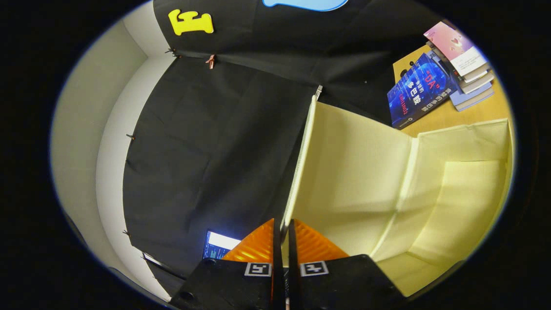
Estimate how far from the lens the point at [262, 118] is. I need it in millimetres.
Approximately 885 mm.
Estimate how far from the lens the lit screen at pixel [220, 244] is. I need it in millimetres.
Approximately 645 mm.
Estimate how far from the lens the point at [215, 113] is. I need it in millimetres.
Approximately 898 mm.
